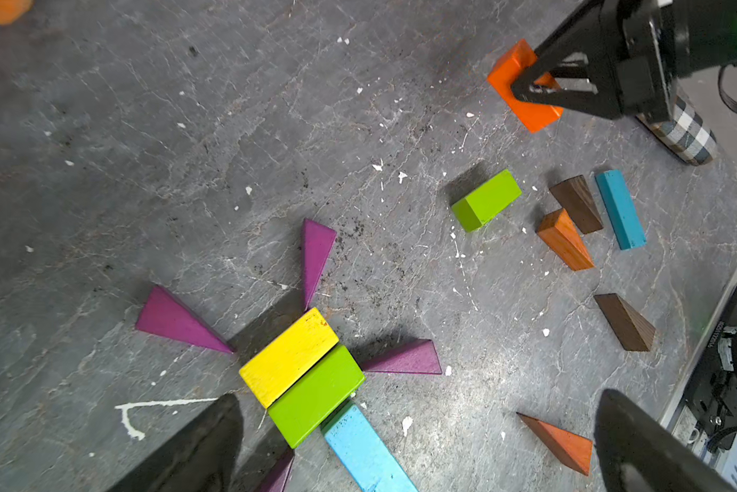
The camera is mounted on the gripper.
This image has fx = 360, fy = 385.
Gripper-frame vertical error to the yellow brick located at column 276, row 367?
10.1cm down
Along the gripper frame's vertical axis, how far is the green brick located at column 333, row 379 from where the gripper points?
11.6cm down
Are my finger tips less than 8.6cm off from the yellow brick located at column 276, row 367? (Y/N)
N
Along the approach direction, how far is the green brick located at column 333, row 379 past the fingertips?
about 10.9cm
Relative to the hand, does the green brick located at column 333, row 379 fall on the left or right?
left
